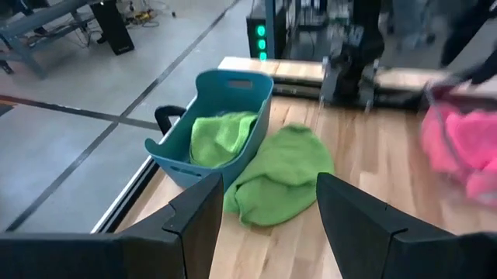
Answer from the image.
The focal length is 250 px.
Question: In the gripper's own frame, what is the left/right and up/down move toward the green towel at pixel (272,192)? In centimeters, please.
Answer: right by 2.7 cm / down by 17.8 cm

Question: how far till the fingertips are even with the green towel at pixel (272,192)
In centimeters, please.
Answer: 28.6 cm

